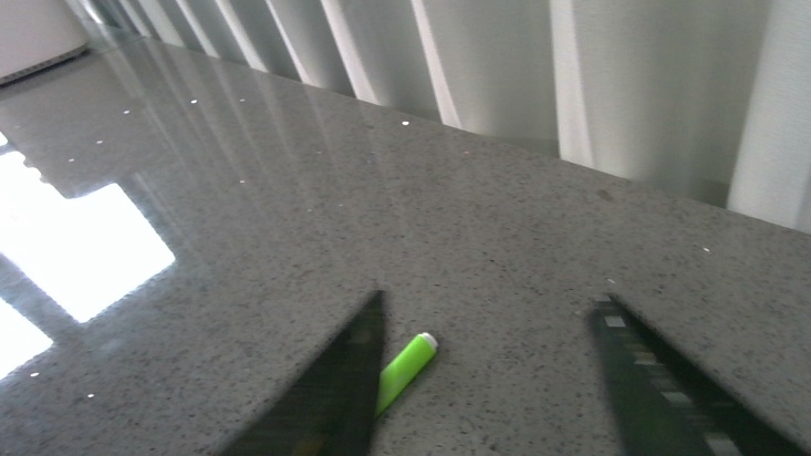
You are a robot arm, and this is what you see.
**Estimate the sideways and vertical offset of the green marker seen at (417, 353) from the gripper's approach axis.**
The in-plane displacement from the gripper axis to the green marker seen at (417, 353) amounts to 29 millimetres left and 154 millimetres down.

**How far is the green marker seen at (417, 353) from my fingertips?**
Measured from the fingertips, the green marker seen at (417, 353) is 199 millimetres away.

